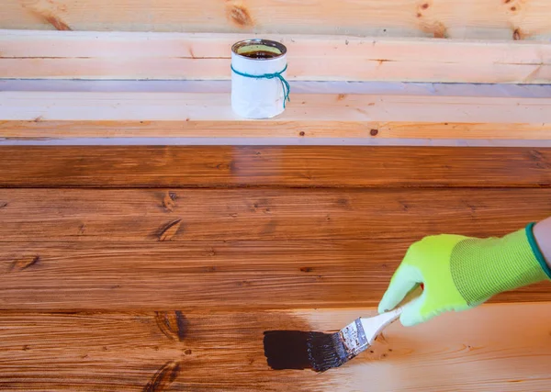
length the open paint can at x=259, y=78 please
(in meters) No need to be exact. -> I'd put the open paint can at x=259, y=78 at 0.12 meters.
What's the actual width across the open paint can at x=259, y=78, in meters? No need to be exact. -> About 0.09 meters, judging by the image.
Give the true size of the glove cuff at x=496, y=265 along its longest axis. (in meters) No need to be exact. -> Estimated 0.10 meters.
Depth-wise, the open paint can at x=259, y=78 or the white brush handle: which comes first? -> The white brush handle is nearer.
What's the distance between the open paint can at x=259, y=78 and the glove cuff at x=496, y=265, in meters? No need to be exact. -> That's roughly 0.48 meters.
What distance separates the metal ferrule on brush at x=354, y=338 from the white brush handle at x=387, y=317, in meters? No need to be exact. -> 0.05 meters
